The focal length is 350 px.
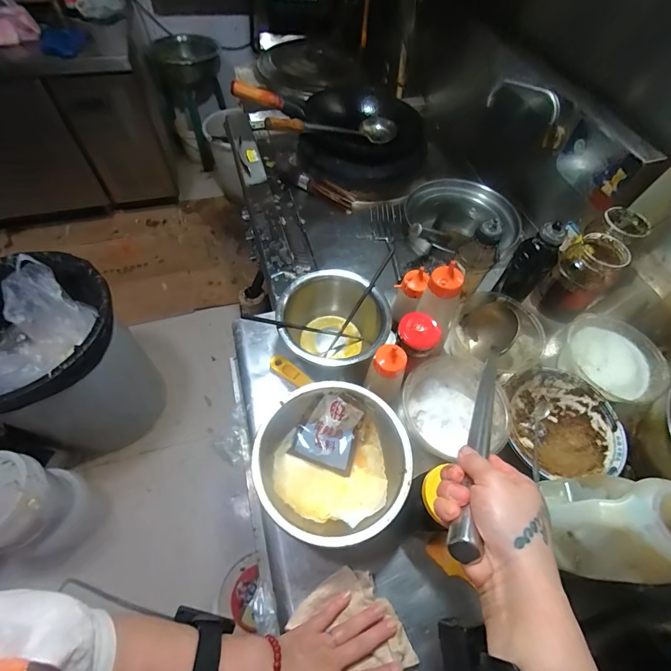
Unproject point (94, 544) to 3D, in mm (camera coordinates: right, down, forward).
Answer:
(-805, 700, 1163)

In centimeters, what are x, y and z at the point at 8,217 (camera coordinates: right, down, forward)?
(-173.6, -62.5, 184.6)

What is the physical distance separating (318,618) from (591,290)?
0.71 m

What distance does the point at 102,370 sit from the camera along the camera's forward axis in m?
1.21

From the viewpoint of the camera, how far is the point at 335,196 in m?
1.01

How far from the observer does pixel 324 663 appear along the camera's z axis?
0.39 metres

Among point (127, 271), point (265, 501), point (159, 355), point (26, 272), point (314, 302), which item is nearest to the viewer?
point (265, 501)

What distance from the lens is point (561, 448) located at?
1.856 ft

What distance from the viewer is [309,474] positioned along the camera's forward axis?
53.9 centimetres

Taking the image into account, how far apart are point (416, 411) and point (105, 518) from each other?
48.94 inches

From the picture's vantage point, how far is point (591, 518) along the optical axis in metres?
0.35

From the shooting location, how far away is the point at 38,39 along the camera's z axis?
1473 mm

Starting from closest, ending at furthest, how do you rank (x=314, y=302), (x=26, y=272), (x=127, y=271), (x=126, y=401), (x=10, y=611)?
1. (x=10, y=611)
2. (x=314, y=302)
3. (x=26, y=272)
4. (x=126, y=401)
5. (x=127, y=271)

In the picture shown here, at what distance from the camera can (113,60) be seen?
142.5 centimetres

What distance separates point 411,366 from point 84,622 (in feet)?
1.52

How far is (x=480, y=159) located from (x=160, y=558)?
67.35 inches

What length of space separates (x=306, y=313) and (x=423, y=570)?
45.1cm

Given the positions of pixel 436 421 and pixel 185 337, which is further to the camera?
pixel 185 337

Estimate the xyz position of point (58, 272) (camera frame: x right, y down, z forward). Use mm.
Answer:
(-871, -198, 1091)

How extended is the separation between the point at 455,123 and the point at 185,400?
151.0cm

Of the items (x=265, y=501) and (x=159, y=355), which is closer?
(x=265, y=501)

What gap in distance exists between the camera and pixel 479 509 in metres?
0.26

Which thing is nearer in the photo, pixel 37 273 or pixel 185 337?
pixel 37 273
